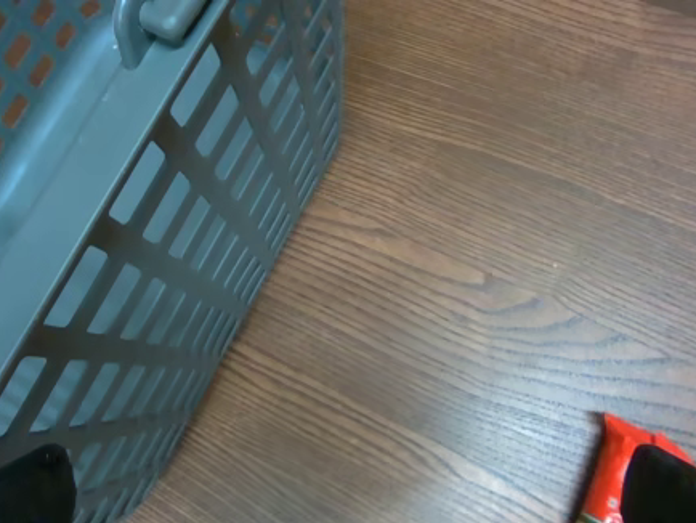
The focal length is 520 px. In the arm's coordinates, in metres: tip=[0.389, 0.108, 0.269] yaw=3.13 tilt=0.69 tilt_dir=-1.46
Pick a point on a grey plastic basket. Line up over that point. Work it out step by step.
Grey plastic basket: pixel (76, 162)
Going straight down, the gripper lands at: (375, 429)
Offset right in the picture ≈ -0.068 m
Offset up in the picture ≈ 0.071 m
Picture right, in the arm's axes = (cos(yaw), sin(yaw)) = (cos(3.13), sin(3.13)) = (-1.000, 0.012)
Picture up, in the arm's axes = (-sin(yaw), cos(yaw)) = (-0.012, -1.000)
Move = offset right × picture right + offset up × picture up = -0.068 × (-1.000, 0.012) + 0.071 × (-0.012, -1.000) = (0.067, -0.072) m
New position = tip + move = (0.389, 0.108) + (0.067, -0.072) = (0.456, 0.036) m
Length of the move = √(0.067² + (-0.072)²) = 0.098 m
Lined up before the move (within 0.02 m)? 0.098 ≥ 0.02, so no
